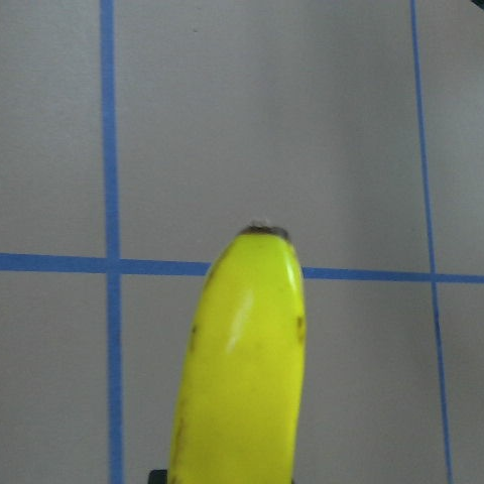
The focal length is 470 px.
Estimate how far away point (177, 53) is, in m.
0.353
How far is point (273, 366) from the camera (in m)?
0.124
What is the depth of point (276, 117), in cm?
40.8
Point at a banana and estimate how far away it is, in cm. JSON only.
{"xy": [239, 397], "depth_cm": 12.1}
